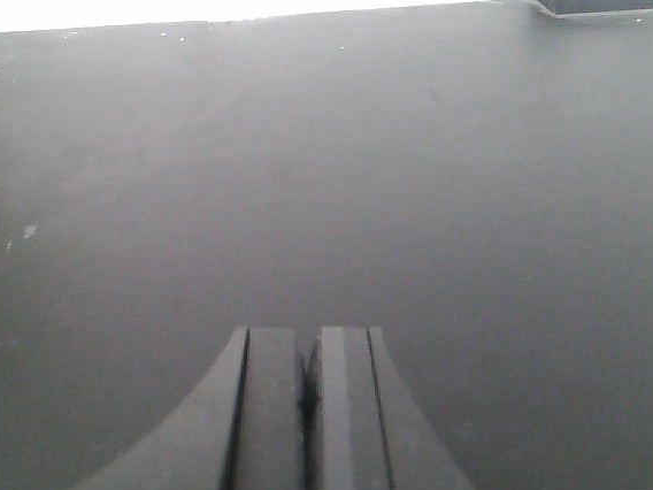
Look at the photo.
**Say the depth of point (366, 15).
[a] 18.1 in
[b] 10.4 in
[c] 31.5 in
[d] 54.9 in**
c

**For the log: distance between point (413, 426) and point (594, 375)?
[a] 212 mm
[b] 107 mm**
a

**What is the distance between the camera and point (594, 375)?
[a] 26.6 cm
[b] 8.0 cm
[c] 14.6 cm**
a

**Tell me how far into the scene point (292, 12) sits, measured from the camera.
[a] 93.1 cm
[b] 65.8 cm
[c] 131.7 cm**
a

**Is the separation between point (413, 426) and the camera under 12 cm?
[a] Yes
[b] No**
a

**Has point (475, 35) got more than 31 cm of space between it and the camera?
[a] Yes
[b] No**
a

